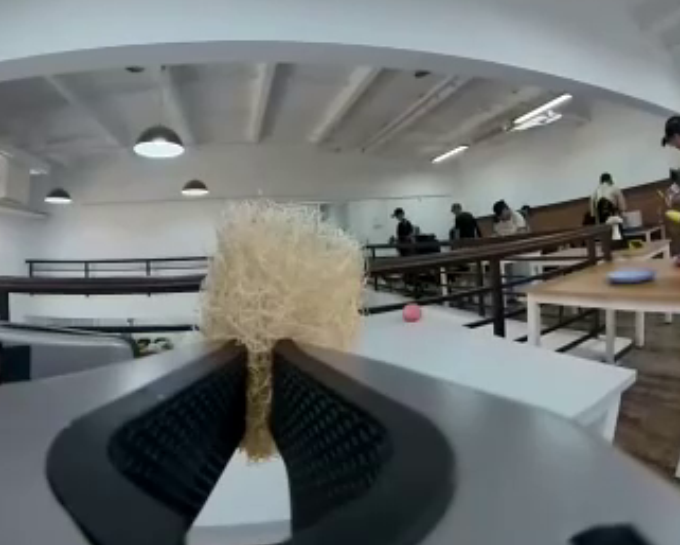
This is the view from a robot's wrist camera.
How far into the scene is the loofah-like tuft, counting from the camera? 0.11 meters
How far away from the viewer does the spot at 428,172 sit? 7.29 meters
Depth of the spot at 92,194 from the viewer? 4.98 meters
